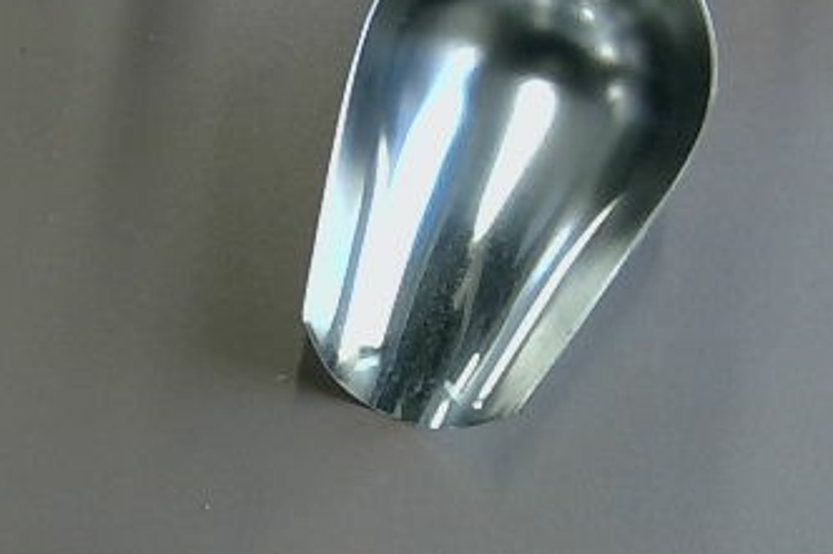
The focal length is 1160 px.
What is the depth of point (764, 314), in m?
0.345
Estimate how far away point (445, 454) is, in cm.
34.3
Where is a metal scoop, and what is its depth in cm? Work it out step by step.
Position in the image: (530, 76)
Edge pixels: (358, 53), (684, 162)
Size in pixels = sqrt((684 - 358)**2 + (162 - 53)**2) = 344 px
Physical size ~ 9.5 cm
Depth = focal length * physical size / size in pixels = 1160 * 9.5 / 344 = 32.0 cm
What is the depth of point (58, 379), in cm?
34.9
